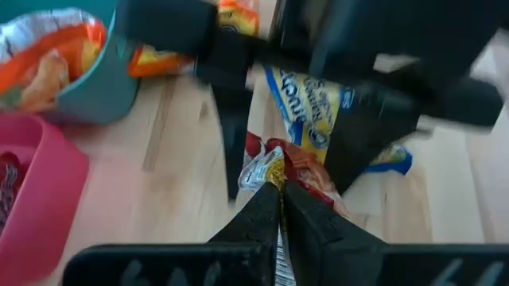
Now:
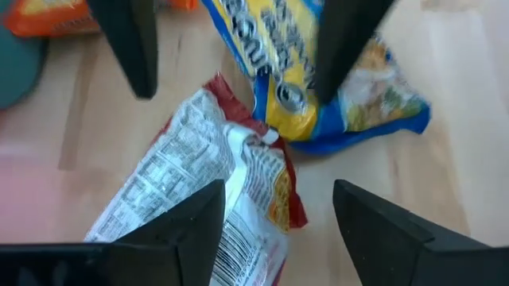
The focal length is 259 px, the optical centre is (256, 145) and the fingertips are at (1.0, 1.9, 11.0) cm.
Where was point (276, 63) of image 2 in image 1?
[310, 116]
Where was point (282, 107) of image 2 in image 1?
[311, 144]
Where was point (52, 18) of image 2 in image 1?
[157, 67]
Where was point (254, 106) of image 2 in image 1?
[291, 141]
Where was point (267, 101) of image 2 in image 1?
[302, 138]
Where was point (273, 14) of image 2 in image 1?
[312, 84]
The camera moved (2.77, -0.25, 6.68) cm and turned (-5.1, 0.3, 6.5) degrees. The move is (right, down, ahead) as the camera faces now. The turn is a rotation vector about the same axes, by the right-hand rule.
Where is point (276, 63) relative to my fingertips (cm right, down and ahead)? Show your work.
Match in image 1: (310, 116)
Lens distortion: small
Corrected for the turn = (310, 116) rotated by (5.1, -0.3, -6.5) degrees = (304, 86)
Disparity in x = 304 - 276 = 28 px
Pixels from centre = 304 - 256 = 48 px
Depth = (focal length × move right - pixels from centre × move ahead) / disparity = (259 × 2.77 - 48 × 6.68) / 28 = (717.43 - 320.64) / 28 = 396.79 / 28 = 14.2 cm
Right of the camera = (x - centre x) × depth / focal length = (276 - 256) × 14.2 / 259 = 1.1 cm
Down from the camera = (y - centre y) × depth / focal length = (63 - 145) × 14.2 / 259 = -4.5 cm
Offset = (right, down, depth) - fingertips = (1.1, -4.5, 14.2) - (1.0, 1.9, 11.0) = (0.1, -6.4, 3.2) cm
Would closing now pinch that exact spot? no
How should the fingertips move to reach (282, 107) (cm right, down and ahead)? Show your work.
Match in image 1: (311, 144)
Lens distortion: small
Corrected for the turn = (311, 144) rotated by (5.1, -0.3, -6.5) degrees = (308, 115)
Disparity in x = 308 - 282 = 26 px
Pixels from centre = 308 - 256 = 52 px
Depth = (focal length × move right - pixels from centre × move ahead) / disparity = (259 × 2.77 - 52 × 6.68) / 26 = (717.43 - 347.36) / 26 = 370.07 / 26 = 14.2 cm
Right of the camera = (x - centre x) × depth / focal length = (282 - 256) × 14.2 / 259 = 1.4 cm
Down from the camera = (y - centre y) × depth / focal length = (107 - 145) × 14.2 / 259 = -2.1 cm
Offset = (right, down, depth) - fingertips = (1.4, -2.1, 14.2) - (1.0, 1.9, 11.0) = (0.4, -4.0, 3.2) cm
Would closing now pinch that exact spot? no
